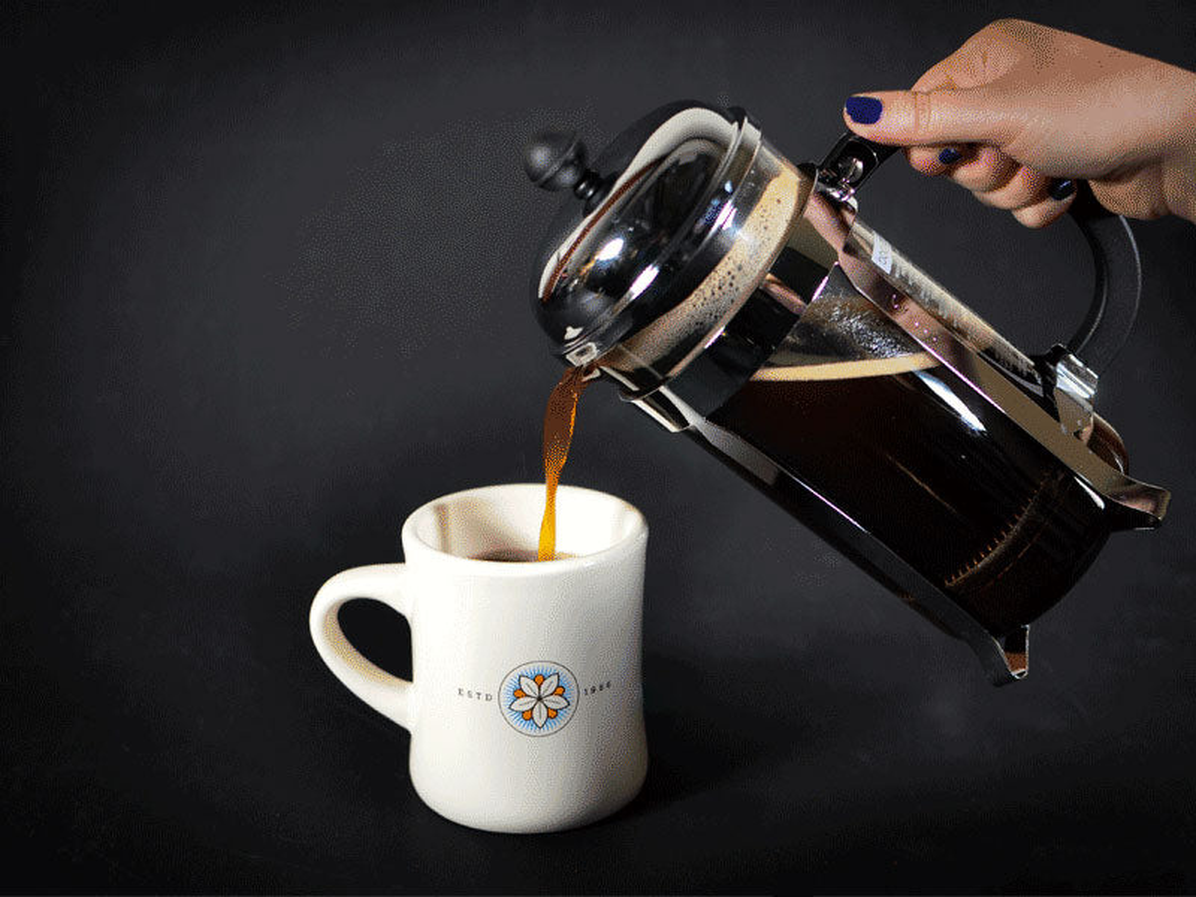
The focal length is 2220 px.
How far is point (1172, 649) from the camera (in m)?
0.916
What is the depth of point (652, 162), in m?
0.702
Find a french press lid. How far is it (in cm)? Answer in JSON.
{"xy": [636, 222], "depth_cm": 69.4}
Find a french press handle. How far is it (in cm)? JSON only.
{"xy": [1095, 230], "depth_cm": 80.5}
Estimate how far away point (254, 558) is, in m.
0.991
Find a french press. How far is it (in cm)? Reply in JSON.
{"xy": [843, 364], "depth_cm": 73.1}
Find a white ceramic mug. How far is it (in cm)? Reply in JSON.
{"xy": [509, 657], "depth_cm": 75.1}
